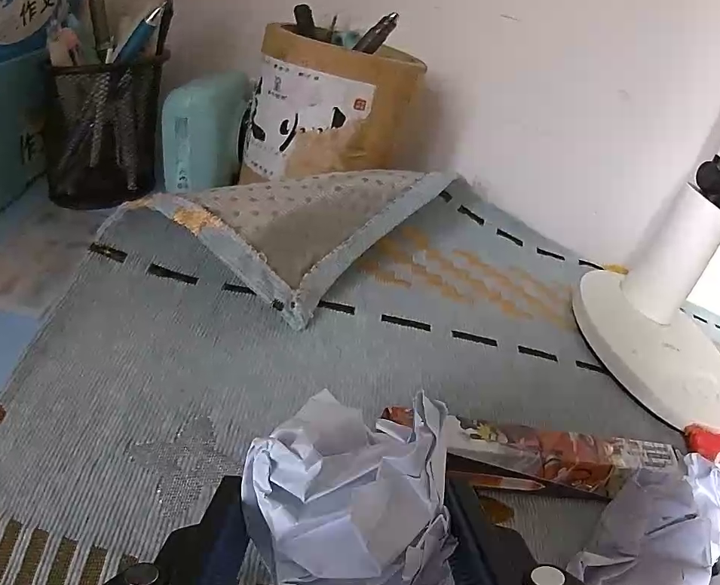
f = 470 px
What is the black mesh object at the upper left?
A pen holder

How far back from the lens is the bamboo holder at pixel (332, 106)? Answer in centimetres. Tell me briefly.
Along the camera's viewing axis, the bamboo holder at pixel (332, 106) is 22cm out.

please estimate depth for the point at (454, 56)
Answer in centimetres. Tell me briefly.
The camera sees the point at (454, 56) at a depth of 28cm.

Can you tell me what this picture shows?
A gripper holds a crumpled piece of white paper above a grey-blue patterned mat with a folded-over corner, with pen holders standing against a wall behind it.

